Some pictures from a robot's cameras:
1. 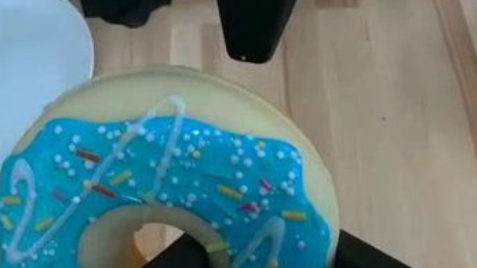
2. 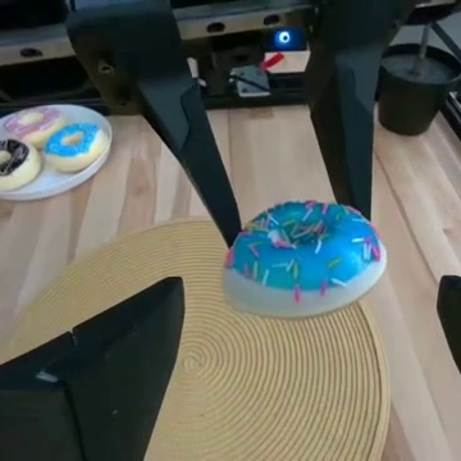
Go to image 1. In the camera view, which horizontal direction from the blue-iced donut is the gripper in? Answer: right
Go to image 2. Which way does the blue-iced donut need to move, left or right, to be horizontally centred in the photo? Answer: left
